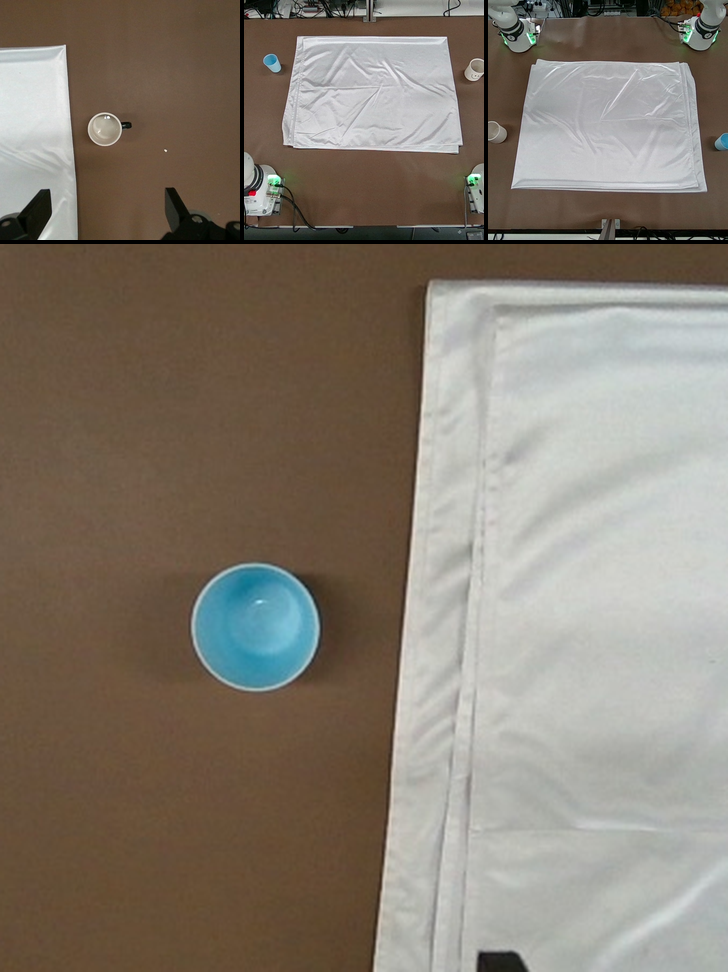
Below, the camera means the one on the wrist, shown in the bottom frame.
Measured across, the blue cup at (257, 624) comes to 8.3 cm.
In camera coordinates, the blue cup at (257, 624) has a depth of 57.3 cm.
